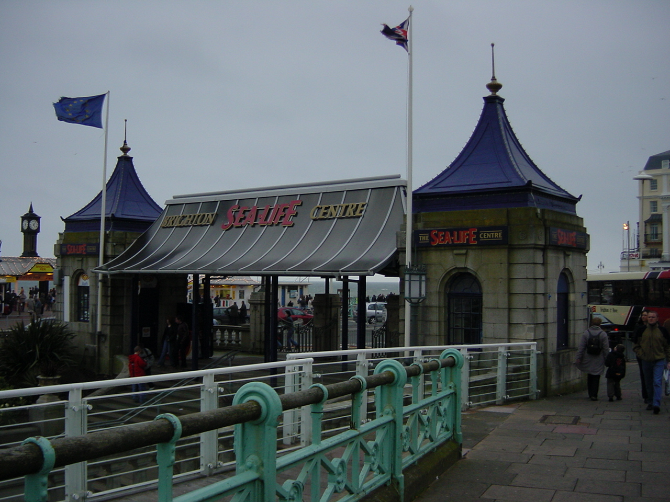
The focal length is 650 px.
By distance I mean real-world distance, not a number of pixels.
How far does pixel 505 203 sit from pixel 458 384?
7559 millimetres

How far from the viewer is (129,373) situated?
16656 mm

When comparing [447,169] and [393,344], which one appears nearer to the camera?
[447,169]

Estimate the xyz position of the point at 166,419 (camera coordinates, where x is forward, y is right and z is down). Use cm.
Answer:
(326, -84, 84)

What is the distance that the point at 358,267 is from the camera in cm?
1480

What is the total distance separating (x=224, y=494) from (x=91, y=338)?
2016 cm

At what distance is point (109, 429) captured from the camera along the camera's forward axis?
121 inches

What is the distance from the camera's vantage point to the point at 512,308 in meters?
13.9

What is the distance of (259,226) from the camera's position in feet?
63.1

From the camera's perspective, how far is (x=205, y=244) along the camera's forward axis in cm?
1988

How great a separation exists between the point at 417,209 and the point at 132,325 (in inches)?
431

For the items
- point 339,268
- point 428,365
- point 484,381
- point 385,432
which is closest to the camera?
point 385,432

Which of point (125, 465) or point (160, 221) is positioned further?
point (160, 221)

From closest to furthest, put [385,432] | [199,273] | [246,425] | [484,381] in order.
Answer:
1. [246,425]
2. [385,432]
3. [484,381]
4. [199,273]

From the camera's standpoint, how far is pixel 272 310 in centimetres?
1703

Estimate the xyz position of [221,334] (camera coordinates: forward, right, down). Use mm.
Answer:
(25969, -4513, 3345)

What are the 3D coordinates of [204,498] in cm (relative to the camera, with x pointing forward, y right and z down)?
(335, -67, 127)

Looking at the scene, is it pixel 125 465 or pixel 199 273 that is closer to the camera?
pixel 125 465

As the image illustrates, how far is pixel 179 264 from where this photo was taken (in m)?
18.8

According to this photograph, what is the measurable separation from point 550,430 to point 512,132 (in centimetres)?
926

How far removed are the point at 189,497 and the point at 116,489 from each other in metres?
2.38

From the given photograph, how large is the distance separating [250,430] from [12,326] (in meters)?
19.9

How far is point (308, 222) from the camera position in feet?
59.3
